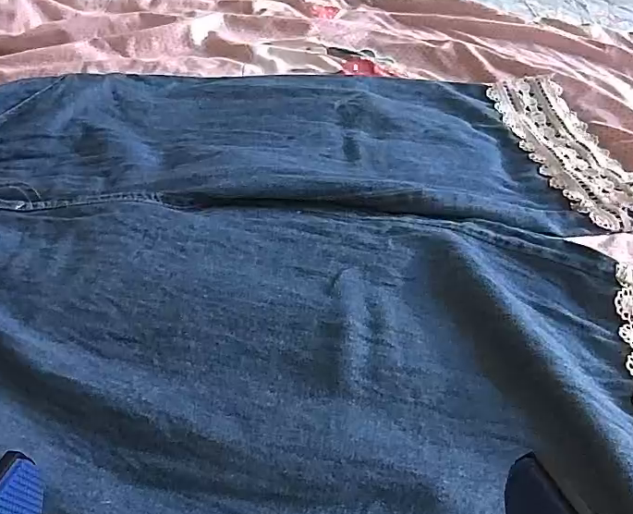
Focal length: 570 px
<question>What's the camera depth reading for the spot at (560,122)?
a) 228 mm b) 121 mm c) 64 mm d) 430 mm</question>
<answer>d) 430 mm</answer>
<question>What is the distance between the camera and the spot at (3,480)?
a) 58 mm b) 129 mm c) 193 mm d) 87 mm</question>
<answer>d) 87 mm</answer>
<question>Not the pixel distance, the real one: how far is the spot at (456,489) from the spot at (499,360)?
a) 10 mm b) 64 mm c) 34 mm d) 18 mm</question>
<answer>b) 64 mm</answer>
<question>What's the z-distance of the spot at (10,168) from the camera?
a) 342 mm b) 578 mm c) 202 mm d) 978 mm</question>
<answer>a) 342 mm</answer>
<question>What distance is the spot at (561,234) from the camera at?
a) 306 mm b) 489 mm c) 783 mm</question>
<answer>a) 306 mm</answer>
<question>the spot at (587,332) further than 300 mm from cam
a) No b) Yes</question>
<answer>a) No</answer>
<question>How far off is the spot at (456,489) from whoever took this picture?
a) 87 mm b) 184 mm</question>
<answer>b) 184 mm</answer>
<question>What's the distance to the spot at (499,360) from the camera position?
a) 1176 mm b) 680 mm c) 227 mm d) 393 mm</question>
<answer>c) 227 mm</answer>
